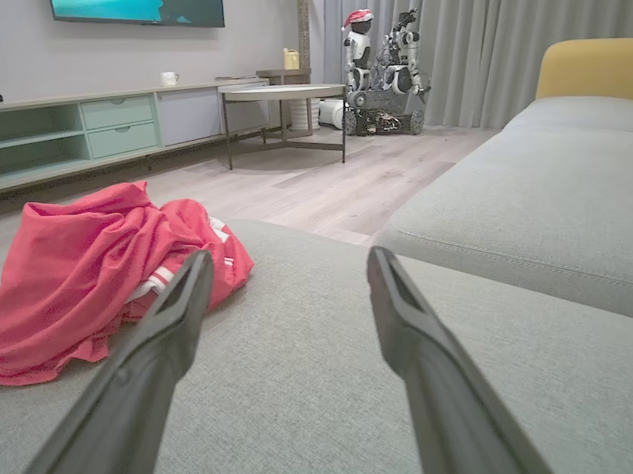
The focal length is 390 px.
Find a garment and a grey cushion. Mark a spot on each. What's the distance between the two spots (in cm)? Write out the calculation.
Garment: pixel (101, 249), depth ≈ 31.0 cm
Grey cushion: pixel (588, 216), depth ≈ 56.0 cm
Gap across the image ≈ 59.7 cm
Depth gap = 56.0 - 31.0 = 25.0 cm
Distance = sqrt(gap across the image^2 + depth gap^2) = sqrt(59.7^2 + 25.0^2) = 64.7 cm
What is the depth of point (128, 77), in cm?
240.7
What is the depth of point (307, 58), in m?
3.386
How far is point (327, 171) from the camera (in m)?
2.256
